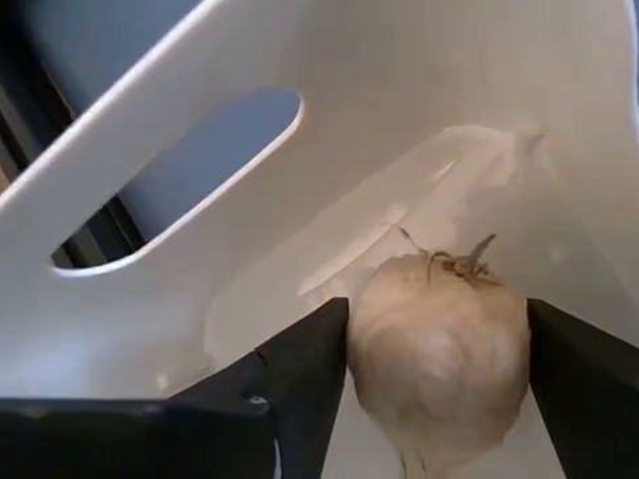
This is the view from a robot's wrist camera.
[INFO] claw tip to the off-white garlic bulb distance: 0.021 metres
